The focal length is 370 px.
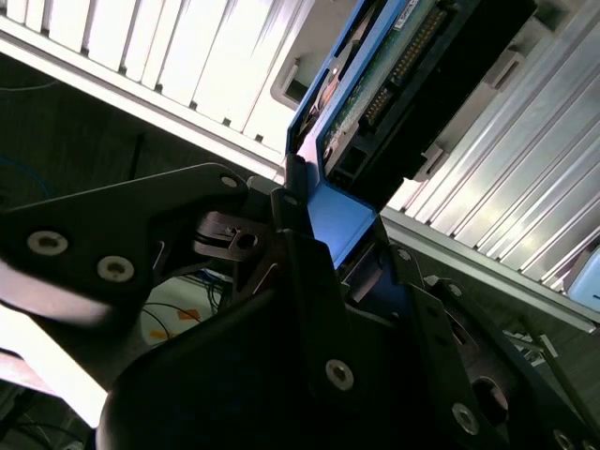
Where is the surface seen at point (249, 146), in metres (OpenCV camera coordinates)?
(-0.057, -0.089, 0.430)

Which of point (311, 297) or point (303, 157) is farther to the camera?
point (303, 157)

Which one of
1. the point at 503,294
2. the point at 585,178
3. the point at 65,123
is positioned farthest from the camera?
the point at 503,294

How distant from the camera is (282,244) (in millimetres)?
94

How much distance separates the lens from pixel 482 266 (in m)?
0.51

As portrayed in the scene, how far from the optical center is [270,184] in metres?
0.13

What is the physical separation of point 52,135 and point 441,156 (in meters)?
1.39

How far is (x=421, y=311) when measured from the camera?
0.09 metres

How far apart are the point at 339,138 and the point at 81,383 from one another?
0.11 meters

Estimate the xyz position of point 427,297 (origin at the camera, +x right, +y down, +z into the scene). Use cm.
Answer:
(3.5, 2.0, 10.0)

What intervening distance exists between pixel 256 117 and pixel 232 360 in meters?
0.38

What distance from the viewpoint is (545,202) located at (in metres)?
0.46

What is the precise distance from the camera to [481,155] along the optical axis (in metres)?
0.43

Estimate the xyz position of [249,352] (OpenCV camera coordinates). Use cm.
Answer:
(-0.9, 2.4, 6.9)

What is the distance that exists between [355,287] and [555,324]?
200.3 centimetres

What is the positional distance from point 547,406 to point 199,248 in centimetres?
9.7

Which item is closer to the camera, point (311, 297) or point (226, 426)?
point (226, 426)

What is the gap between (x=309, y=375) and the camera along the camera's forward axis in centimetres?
6.3

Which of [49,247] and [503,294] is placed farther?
[503,294]

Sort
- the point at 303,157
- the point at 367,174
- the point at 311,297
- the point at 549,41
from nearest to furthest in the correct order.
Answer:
the point at 311,297 < the point at 367,174 < the point at 303,157 < the point at 549,41

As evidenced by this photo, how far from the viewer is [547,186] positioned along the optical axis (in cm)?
44.3

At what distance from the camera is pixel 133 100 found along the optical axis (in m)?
0.41

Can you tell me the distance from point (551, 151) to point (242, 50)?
14.29 inches
